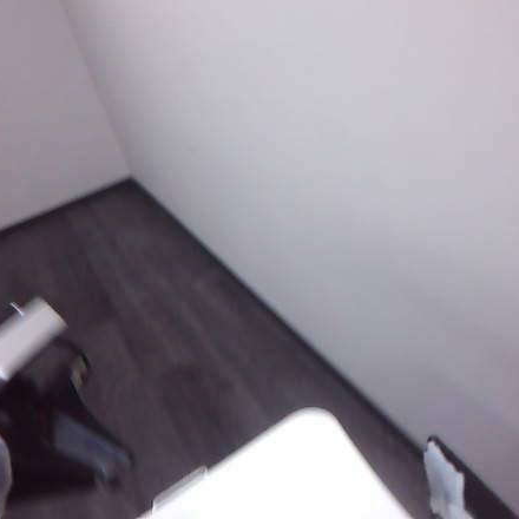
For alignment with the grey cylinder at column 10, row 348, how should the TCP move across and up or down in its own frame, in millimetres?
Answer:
The gripper should go 149 millimetres left and 148 millimetres down.
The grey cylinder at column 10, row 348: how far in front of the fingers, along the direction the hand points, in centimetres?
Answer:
The grey cylinder at column 10, row 348: 17.7 centimetres.
